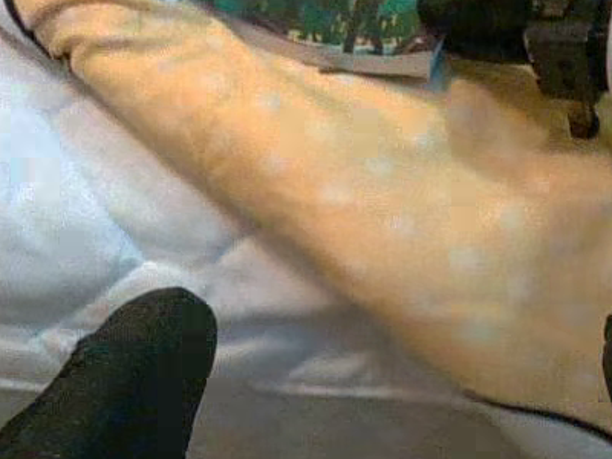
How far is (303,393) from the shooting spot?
346 millimetres

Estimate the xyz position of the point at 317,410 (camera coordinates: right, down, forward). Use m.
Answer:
(0.007, 0.109, 0.368)

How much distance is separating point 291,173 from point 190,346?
6.63 inches

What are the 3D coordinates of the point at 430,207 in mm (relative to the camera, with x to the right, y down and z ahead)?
(50, -9, 250)

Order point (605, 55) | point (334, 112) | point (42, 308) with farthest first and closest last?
1. point (42, 308)
2. point (334, 112)
3. point (605, 55)

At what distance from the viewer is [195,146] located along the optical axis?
10.64 inches

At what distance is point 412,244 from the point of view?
24.3 cm

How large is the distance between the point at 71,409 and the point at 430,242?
192 mm

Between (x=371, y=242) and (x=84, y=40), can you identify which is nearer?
(x=371, y=242)

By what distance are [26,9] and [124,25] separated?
46 mm

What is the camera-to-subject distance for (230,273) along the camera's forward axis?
29.6 centimetres

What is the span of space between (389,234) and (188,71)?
0.113m

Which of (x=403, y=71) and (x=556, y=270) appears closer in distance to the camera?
(x=556, y=270)

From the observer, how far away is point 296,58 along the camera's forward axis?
11.70 inches

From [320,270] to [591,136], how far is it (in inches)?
5.33

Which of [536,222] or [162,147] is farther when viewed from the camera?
[162,147]

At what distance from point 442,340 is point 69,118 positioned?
198 mm

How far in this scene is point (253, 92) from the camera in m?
0.274

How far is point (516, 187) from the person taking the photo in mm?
258

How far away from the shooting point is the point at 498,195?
0.255 m

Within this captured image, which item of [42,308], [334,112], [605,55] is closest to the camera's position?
[605,55]

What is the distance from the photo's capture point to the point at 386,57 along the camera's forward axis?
0.976 feet

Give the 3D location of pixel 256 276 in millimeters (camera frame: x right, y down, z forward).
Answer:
(-23, 22, 294)
